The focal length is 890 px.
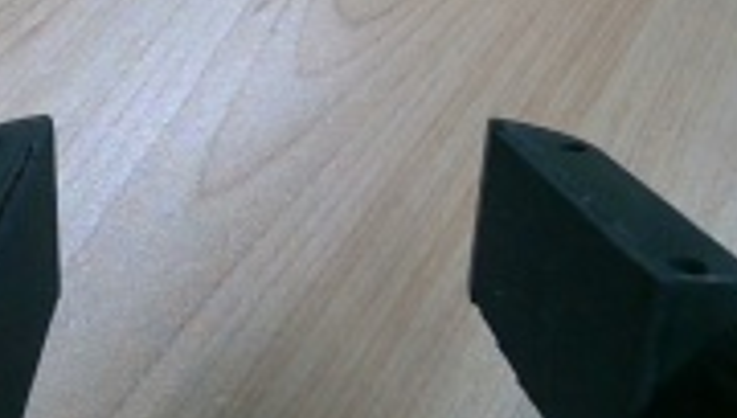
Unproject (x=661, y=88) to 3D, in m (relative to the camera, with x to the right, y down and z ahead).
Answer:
(0.052, -0.022, 0.173)

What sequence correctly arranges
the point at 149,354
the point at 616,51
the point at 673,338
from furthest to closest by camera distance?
1. the point at 616,51
2. the point at 149,354
3. the point at 673,338

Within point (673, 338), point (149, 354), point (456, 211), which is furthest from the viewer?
point (456, 211)

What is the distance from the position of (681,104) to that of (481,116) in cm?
3.7

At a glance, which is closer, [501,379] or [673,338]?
[673,338]

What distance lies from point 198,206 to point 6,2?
0.058 metres

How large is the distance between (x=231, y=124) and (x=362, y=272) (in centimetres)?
3.4

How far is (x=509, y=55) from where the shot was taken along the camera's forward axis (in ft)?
0.562

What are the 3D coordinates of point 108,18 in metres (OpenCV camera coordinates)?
(-0.049, -0.036, 0.160)

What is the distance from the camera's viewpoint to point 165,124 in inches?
5.94

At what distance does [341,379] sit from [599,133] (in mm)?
66

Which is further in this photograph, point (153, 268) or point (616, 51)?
point (616, 51)

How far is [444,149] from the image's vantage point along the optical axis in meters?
0.158

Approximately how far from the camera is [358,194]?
151 mm

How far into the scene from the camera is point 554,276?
9.0 centimetres

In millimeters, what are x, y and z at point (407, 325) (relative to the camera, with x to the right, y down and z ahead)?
(5, 18, 142)

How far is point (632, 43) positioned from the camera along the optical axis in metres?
0.177

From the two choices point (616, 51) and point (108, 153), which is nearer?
point (108, 153)

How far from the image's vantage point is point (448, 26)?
0.172 meters

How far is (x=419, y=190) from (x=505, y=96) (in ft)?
0.087

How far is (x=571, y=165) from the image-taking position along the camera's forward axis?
0.092m

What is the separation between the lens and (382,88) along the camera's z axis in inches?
6.41

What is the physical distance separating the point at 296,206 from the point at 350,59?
3.3 centimetres
